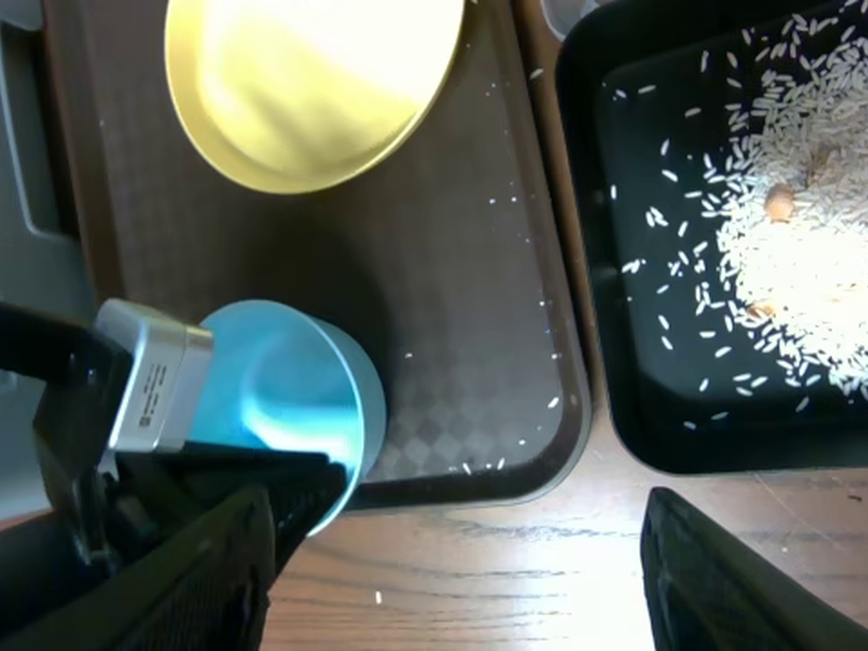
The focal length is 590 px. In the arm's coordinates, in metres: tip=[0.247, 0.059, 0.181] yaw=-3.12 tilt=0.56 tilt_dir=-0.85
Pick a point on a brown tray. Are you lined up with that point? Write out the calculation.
Brown tray: pixel (413, 261)
Going straight down, the gripper lands at: (600, 399)
Offset right in the picture ~ -0.097 m
Offset up in the picture ~ 0.063 m
Picture right, in the arm's axes = (cos(yaw), sin(yaw)) = (cos(-3.12), sin(-3.12)) = (-1.000, -0.022)
Picture up, in the arm's axes = (-sin(yaw), cos(yaw)) = (0.022, -1.000)
Move = offset right * picture right + offset up * picture up = -0.097 * (-1.000, -0.022) + 0.063 * (0.022, -1.000) = (0.098, -0.061) m
New position = tip + move = (0.247, 0.059) + (0.098, -0.061) = (0.345, -0.002) m
Distance to move = sqrt(0.098**2 + (-0.061)**2) = 0.115 m
Lined up (within 0.02 m)? 0.115 >= 0.02, so no
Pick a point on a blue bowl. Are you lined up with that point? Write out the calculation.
Blue bowl: pixel (293, 391)
Going straight down, the gripper lands at: (600, 399)
Offset right in the picture ~ -0.164 m
Offset up in the picture ~ -0.006 m
Picture right, in the arm's axes = (cos(yaw), sin(yaw)) = (cos(-3.12), sin(-3.12)) = (-1.000, -0.022)
Picture up, in the arm's axes = (-sin(yaw), cos(yaw)) = (0.022, -1.000)
Move = offset right * picture right + offset up * picture up = -0.164 * (-1.000, -0.022) + (-0.006) * (0.022, -1.000) = (0.164, 0.010) m
New position = tip + move = (0.247, 0.059) + (0.164, 0.010) = (0.411, 0.069) m
Distance to move = sqrt(0.164**2 + 0.010**2) = 0.164 m
Lined up (within 0.02 m)? 0.164 >= 0.02, so no
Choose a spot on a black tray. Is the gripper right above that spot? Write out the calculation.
Black tray: pixel (633, 46)
Going straight down, the gripper lands at: (600, 399)
Offset right in the picture ~ 0.012 m
Offset up in the picture ~ 0.152 m
Picture right, in the arm's axes = (cos(yaw), sin(yaw)) = (cos(-3.12), sin(-3.12)) = (-1.000, -0.022)
Picture up, in the arm's axes = (-sin(yaw), cos(yaw)) = (0.022, -1.000)
Move = offset right * picture right + offset up * picture up = 0.012 * (-1.000, -0.022) + 0.152 * (0.022, -1.000) = (-0.009, -0.152) m
New position = tip + move = (0.247, 0.059) + (-0.009, -0.152) = (0.238, -0.093) m
Distance to move = sqrt((-0.009)**2 + (-0.152)**2) = 0.152 m
Lined up (within 0.02 m)? 0.152 >= 0.02, so no
